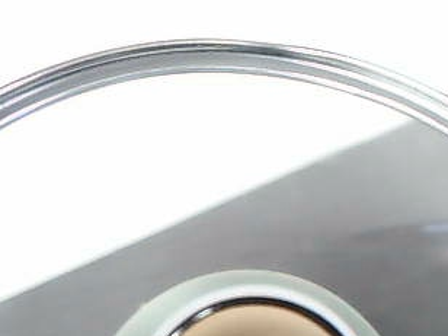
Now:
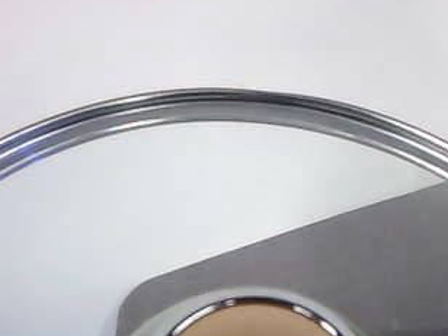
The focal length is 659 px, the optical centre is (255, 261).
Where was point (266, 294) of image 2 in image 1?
moved
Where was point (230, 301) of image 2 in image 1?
moved
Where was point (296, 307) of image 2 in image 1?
moved
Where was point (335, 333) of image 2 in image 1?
moved
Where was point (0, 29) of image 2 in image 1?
out of view
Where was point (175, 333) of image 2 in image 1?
moved
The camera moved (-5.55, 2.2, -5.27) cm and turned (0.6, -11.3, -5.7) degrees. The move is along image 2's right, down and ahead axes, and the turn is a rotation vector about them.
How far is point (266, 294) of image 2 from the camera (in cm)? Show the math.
In image 1: it moved, so can't triangulate
Depth ~ 11.9 cm
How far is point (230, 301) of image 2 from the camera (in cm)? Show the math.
In image 1: it moved, so can't triangulate
Depth ~ 11.8 cm
